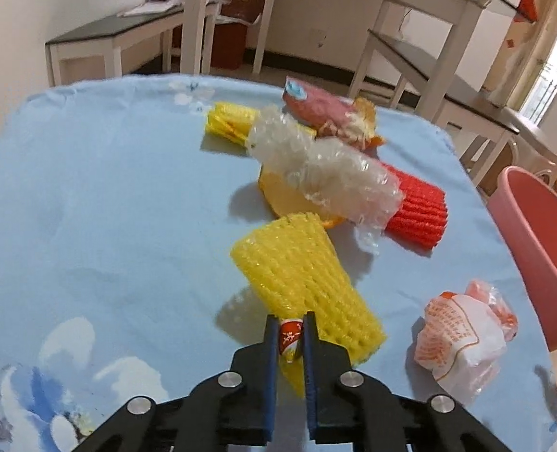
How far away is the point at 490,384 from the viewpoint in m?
0.131

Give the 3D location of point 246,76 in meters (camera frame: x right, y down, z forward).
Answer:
(-0.185, -0.853, 1.524)

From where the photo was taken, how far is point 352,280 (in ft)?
0.563

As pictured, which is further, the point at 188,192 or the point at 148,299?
the point at 188,192

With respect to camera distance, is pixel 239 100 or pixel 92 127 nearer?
pixel 92 127

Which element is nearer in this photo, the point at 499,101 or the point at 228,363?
the point at 228,363

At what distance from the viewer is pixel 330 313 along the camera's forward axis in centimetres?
12.5

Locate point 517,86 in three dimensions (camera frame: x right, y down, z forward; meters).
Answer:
(2.539, -1.578, 2.141)

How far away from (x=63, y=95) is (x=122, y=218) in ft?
0.692

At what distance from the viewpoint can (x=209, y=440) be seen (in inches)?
2.04

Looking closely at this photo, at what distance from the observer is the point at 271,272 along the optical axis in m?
0.121

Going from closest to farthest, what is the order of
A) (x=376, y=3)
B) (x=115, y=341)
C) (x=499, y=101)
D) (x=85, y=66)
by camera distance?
(x=115, y=341)
(x=85, y=66)
(x=376, y=3)
(x=499, y=101)

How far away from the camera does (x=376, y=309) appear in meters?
0.160

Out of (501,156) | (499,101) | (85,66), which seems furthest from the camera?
(499,101)

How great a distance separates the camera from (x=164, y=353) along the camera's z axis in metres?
0.125

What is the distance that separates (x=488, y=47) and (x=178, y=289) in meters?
2.128

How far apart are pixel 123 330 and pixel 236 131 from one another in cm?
16.9

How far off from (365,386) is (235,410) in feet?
0.118

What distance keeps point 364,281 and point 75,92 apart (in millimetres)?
341

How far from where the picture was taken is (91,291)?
13.6 centimetres

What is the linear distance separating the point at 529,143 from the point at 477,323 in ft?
3.338

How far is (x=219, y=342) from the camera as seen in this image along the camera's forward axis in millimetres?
134

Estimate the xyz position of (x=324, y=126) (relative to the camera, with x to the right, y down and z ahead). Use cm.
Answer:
(3.9, -8.6, 24.2)
